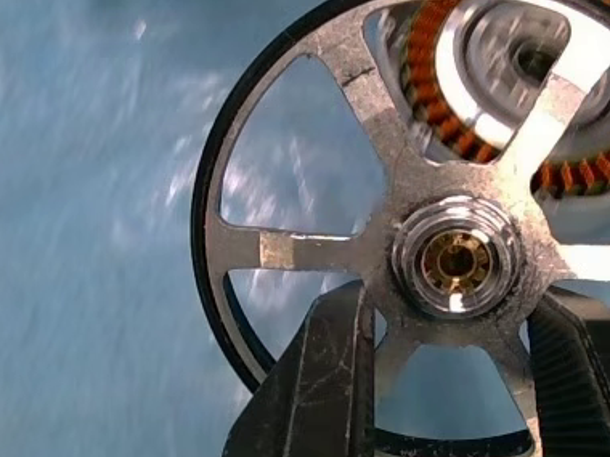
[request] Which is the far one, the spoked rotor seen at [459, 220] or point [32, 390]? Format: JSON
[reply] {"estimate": "point [32, 390]"}
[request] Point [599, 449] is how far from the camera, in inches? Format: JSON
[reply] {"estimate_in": 2.5}
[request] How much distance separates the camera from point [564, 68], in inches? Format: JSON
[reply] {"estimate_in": 3.4}
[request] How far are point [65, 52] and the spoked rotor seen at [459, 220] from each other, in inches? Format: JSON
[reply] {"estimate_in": 6.4}
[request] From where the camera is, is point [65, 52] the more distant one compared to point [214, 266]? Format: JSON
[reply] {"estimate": true}
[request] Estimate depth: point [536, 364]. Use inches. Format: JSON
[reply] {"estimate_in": 3.4}
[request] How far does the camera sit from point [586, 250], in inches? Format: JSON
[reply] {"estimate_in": 3.6}
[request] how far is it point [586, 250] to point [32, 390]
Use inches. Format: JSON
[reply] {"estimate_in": 5.5}
